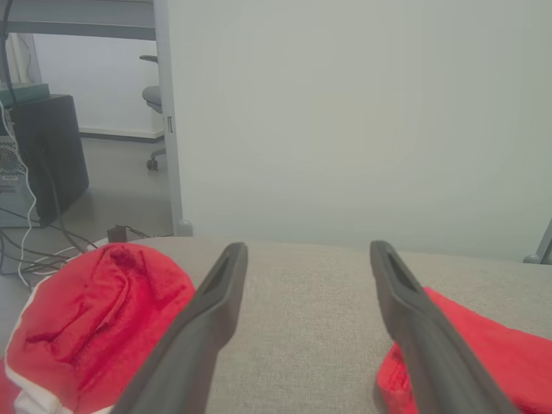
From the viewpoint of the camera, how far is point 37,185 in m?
1.302

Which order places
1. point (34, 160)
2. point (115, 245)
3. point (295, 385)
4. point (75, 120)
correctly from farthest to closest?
point (75, 120) > point (34, 160) > point (115, 245) > point (295, 385)

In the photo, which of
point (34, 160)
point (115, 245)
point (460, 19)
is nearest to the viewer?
point (115, 245)

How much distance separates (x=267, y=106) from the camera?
732 mm

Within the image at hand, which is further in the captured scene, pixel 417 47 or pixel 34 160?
pixel 34 160

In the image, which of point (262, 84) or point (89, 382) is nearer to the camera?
point (89, 382)

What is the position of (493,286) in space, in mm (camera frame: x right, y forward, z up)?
(303, 393, -111)

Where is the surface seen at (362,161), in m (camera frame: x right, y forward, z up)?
(0.211, 0.746, 0.110)

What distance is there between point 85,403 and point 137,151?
8.671 feet

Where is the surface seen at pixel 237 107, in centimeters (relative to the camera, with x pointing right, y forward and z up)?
(-8.6, 74.2, 22.5)

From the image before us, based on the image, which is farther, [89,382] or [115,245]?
[115,245]

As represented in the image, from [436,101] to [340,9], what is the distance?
0.921 ft

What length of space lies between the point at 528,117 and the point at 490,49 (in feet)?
0.597

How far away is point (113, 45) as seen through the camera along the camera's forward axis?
2.571 m

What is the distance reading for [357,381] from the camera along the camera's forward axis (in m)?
0.255

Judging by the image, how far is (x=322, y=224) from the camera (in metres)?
0.824

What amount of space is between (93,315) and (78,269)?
0.067 m

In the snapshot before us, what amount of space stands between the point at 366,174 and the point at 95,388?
26.21 inches

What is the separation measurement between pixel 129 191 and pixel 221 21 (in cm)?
139.2

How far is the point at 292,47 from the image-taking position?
2.226ft

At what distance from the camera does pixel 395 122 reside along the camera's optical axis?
70.2 centimetres

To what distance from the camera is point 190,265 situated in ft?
1.428

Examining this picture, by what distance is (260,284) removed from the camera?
390mm
